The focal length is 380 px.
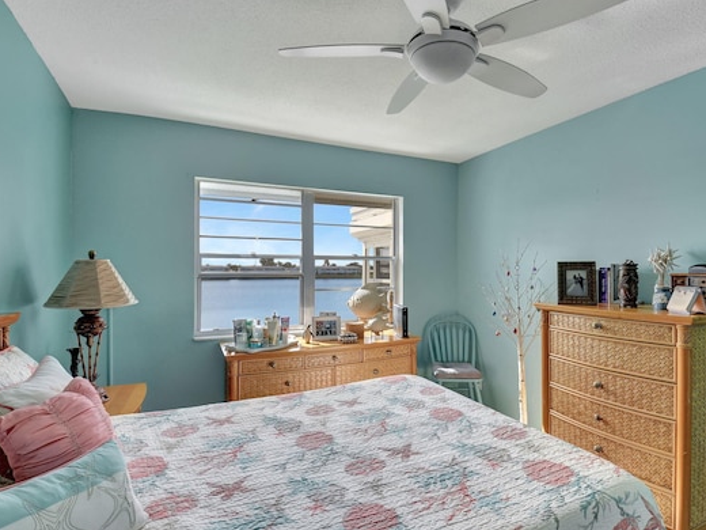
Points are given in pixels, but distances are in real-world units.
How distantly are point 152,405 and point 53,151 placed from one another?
188 centimetres

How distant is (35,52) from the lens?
2178 mm

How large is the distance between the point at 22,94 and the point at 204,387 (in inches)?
87.6

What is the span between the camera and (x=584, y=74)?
215 centimetres

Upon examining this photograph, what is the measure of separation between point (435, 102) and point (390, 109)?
27.3 inches

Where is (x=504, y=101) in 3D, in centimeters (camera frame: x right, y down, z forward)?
(104, -112, 256)

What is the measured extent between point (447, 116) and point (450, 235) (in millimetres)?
1549

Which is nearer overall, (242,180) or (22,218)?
(22,218)

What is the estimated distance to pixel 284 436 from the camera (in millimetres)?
1656

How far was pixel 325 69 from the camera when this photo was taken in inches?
88.4

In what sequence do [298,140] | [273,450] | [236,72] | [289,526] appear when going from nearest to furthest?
1. [289,526]
2. [273,450]
3. [236,72]
4. [298,140]

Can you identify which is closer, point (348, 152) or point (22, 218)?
point (22, 218)

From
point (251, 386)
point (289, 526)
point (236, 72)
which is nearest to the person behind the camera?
point (289, 526)

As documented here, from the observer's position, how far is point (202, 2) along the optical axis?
5.69ft

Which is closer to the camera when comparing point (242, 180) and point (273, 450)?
point (273, 450)

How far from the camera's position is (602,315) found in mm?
2114

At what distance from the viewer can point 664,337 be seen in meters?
1.84

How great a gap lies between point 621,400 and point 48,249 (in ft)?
11.5

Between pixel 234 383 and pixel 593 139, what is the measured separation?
3199 millimetres

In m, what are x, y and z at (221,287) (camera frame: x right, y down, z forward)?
(-1.12, 0.20, 3.44)

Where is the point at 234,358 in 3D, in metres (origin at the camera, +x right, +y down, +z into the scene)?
(-0.87, 0.69, 2.93)

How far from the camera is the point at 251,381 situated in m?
2.98

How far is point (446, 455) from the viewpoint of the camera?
1436 millimetres
